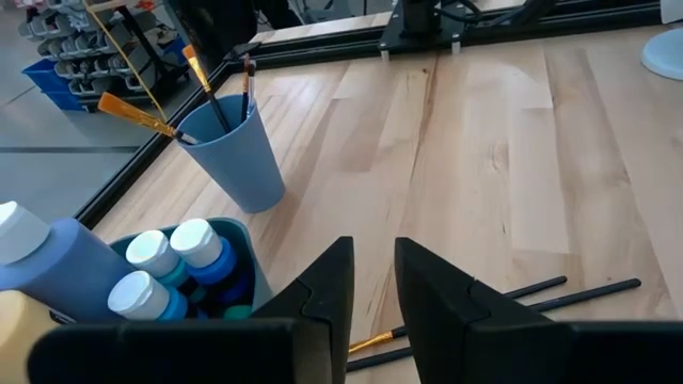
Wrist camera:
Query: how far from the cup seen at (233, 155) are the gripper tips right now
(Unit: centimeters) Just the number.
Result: 23.8
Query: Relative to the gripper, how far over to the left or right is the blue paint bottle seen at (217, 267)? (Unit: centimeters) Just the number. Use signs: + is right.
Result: -9.6
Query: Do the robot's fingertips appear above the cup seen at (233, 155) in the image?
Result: no
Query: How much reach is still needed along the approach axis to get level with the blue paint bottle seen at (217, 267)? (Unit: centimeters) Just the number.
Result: 10.5
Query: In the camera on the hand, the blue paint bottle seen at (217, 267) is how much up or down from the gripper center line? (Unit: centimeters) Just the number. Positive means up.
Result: -7.0
